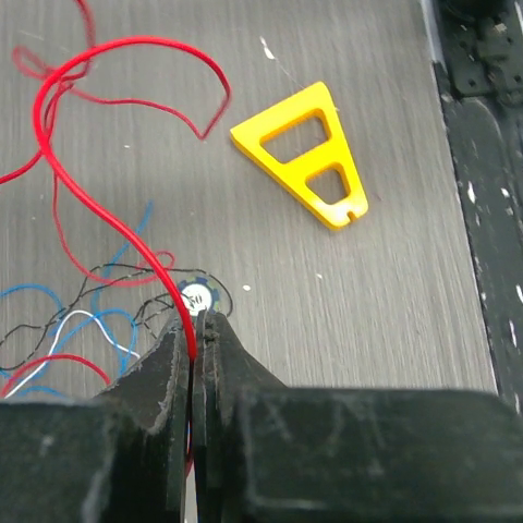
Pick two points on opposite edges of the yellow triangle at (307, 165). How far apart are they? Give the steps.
Actual span ≈ 12.5 cm
Edges: (275, 104), (340, 226)
Span in the image = √((340 − 275)² + (226 − 104)²) = 138 px
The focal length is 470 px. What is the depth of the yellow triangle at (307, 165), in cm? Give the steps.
Distance = focal length × actual span ÷ span in the image = 470 × 12.5 ÷ 138 = 42.6 cm
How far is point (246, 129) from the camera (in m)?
0.419
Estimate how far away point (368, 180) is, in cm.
41.6
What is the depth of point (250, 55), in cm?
45.5
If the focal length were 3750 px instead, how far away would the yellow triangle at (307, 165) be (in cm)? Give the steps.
Distance = focal length × actual span ÷ span in the image = 3750 × 12.5 ÷ 138 = 339.7 cm
